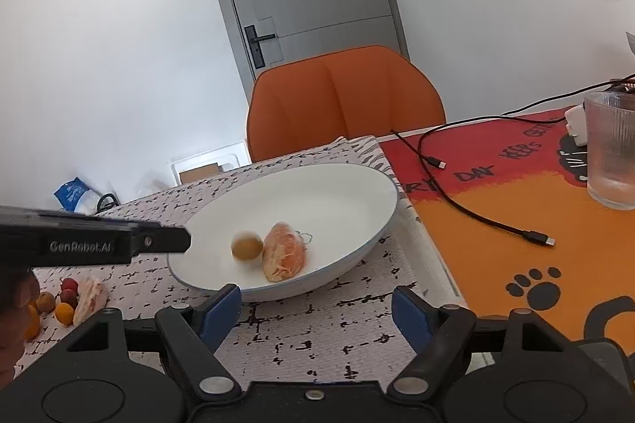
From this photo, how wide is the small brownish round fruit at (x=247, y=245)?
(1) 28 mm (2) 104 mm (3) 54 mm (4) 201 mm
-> 1
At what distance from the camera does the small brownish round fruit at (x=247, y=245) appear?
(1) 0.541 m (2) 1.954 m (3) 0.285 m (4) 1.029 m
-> 3
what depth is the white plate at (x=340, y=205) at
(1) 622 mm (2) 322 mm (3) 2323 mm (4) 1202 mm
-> 2
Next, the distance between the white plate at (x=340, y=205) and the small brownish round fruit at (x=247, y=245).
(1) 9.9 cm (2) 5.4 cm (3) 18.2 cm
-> 1
